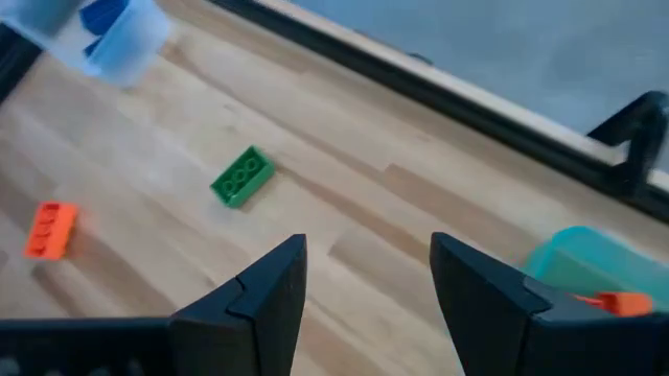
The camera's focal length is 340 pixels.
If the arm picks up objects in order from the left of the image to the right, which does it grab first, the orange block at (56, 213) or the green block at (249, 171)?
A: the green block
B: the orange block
B: the orange block
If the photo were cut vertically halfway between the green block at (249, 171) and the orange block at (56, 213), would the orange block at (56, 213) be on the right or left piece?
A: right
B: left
B: left
